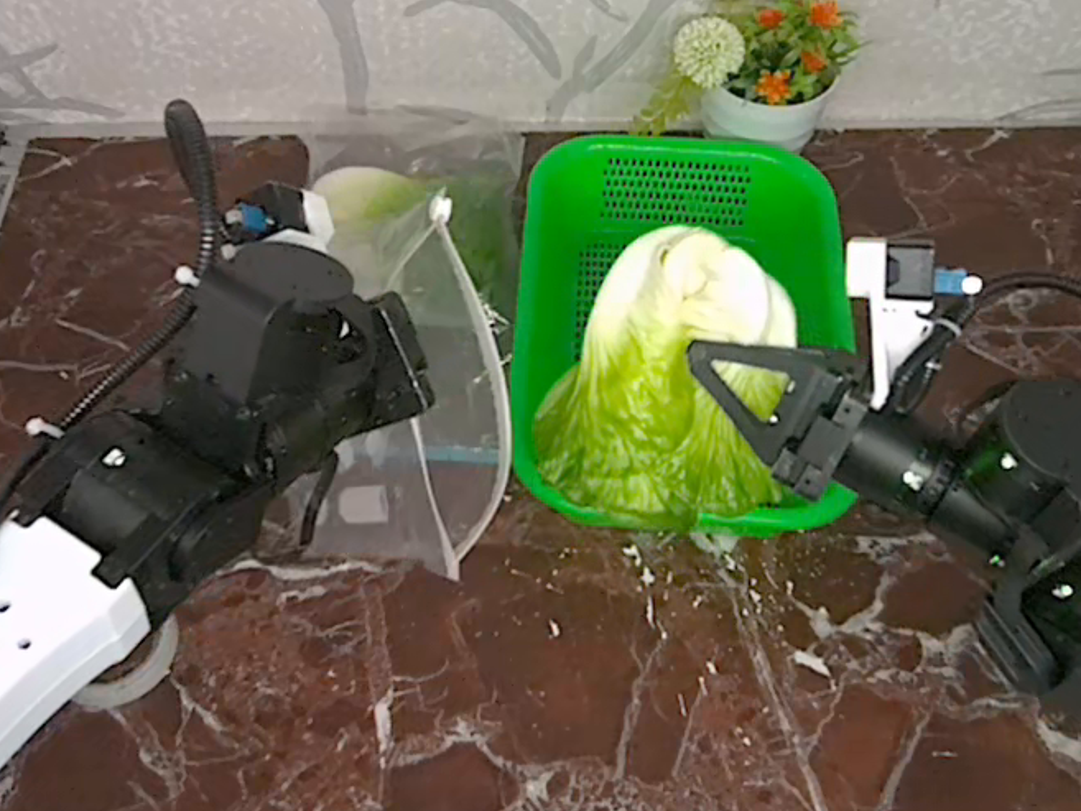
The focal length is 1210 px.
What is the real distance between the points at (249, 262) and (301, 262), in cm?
2.6
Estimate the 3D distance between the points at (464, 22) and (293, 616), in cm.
57.1
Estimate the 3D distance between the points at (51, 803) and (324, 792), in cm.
18.7
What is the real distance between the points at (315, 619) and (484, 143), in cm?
44.4
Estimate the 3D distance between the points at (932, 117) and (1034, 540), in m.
0.754
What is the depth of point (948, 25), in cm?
118.8
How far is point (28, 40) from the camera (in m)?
1.181
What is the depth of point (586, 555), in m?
0.940
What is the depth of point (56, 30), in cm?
117.6
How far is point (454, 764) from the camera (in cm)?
84.6
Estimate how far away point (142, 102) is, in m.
1.250
